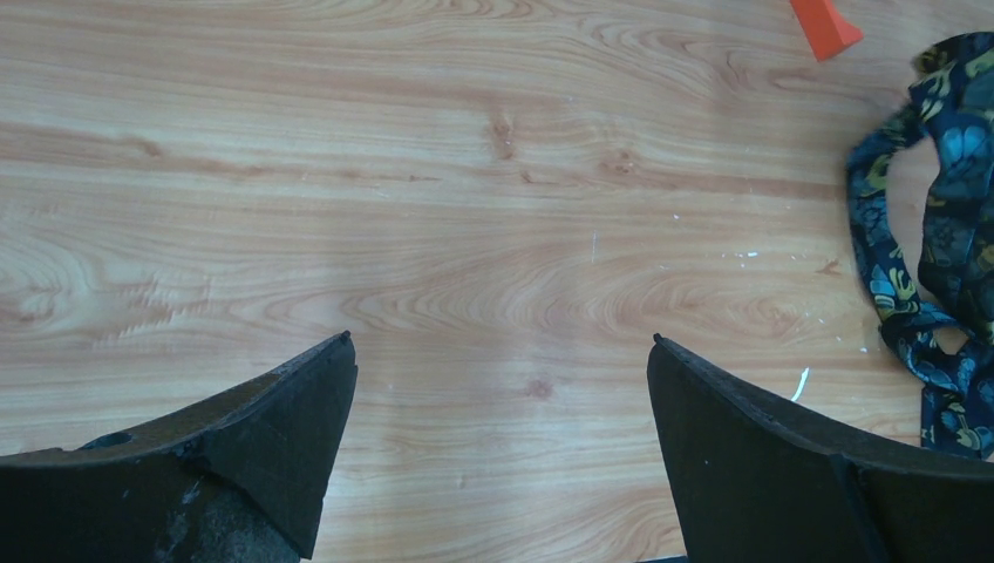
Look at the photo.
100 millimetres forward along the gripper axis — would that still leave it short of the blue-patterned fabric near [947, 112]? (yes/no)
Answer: yes
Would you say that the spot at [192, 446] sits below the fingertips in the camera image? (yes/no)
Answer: yes
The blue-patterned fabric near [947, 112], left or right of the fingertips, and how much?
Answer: right 28.8 centimetres
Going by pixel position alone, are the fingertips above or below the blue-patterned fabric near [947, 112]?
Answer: below
